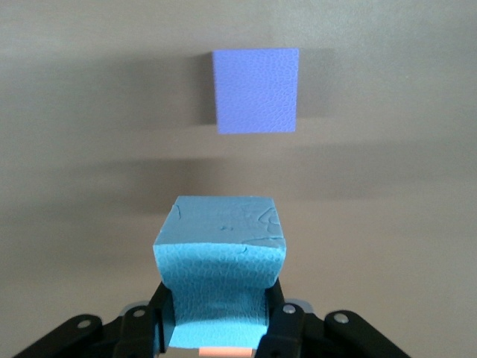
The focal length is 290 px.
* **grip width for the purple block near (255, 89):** 2.3 inches.
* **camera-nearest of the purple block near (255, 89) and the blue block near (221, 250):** The blue block.
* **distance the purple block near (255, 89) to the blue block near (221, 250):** 5.1 inches.
